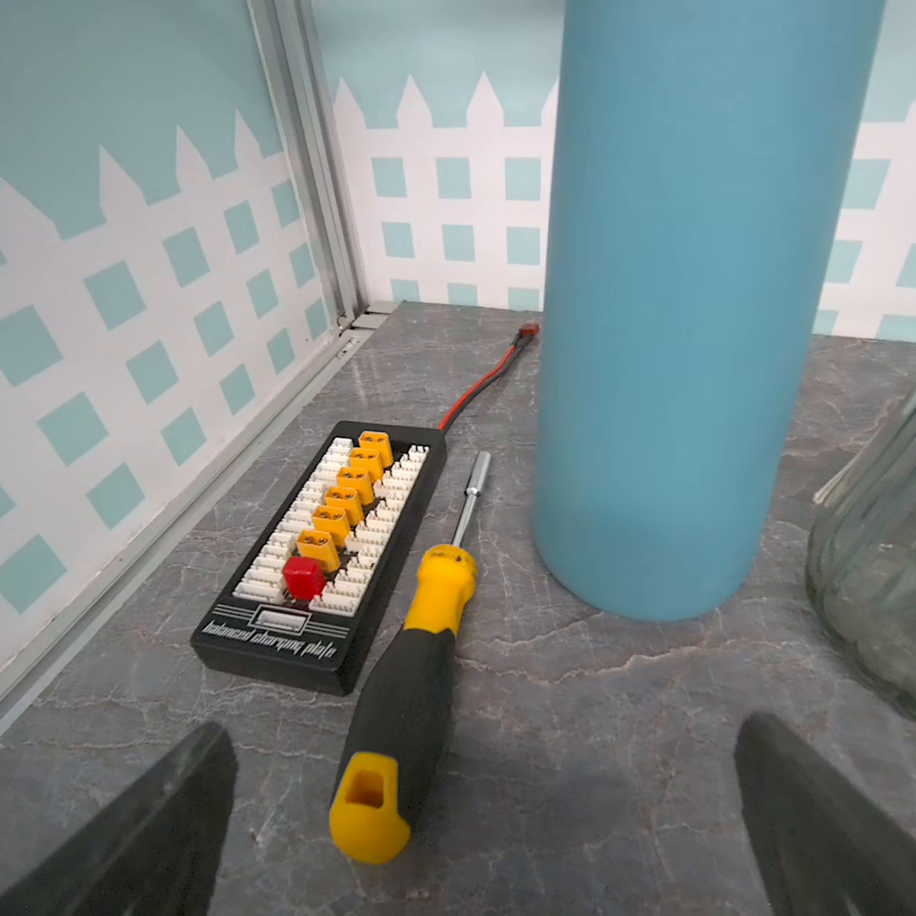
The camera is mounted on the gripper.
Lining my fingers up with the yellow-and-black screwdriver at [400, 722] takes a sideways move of 0.026 meters to the left.
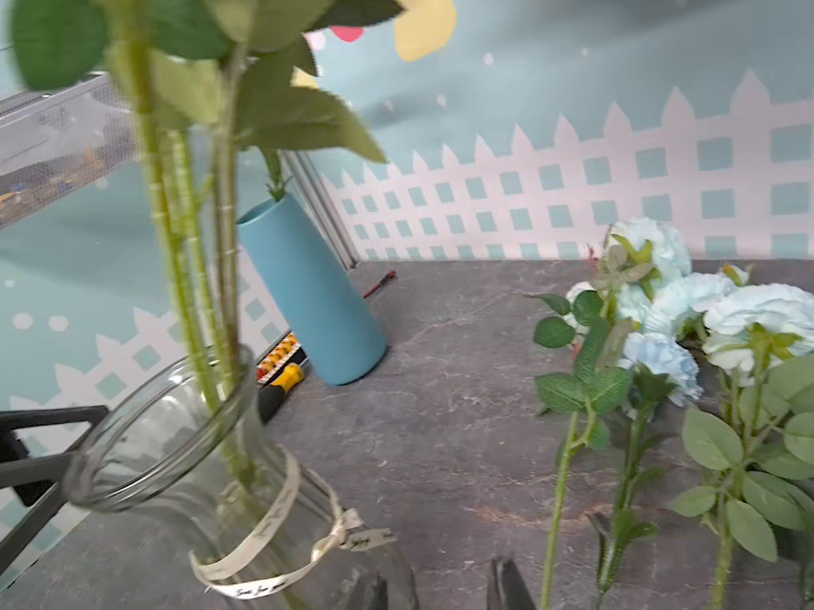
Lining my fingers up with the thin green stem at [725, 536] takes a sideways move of 0.173 meters to the right.
